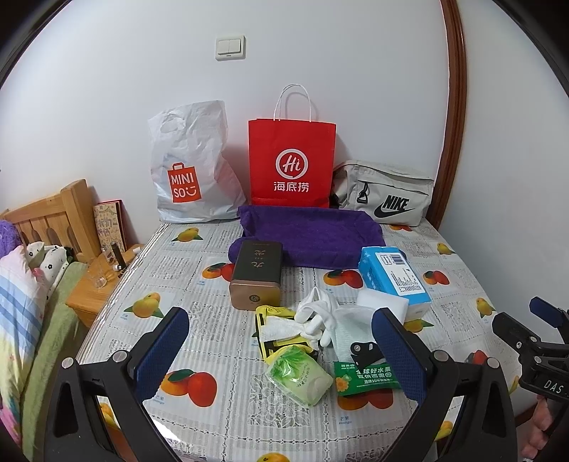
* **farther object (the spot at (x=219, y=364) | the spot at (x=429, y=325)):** the spot at (x=429, y=325)
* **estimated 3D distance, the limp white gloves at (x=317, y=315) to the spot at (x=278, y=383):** 11.0 cm
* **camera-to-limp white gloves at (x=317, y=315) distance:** 29.2 cm
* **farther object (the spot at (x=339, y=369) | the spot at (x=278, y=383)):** the spot at (x=339, y=369)
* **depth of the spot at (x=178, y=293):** 37.3 cm
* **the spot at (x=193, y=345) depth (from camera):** 29.0 cm
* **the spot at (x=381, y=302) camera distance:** 29.2 cm
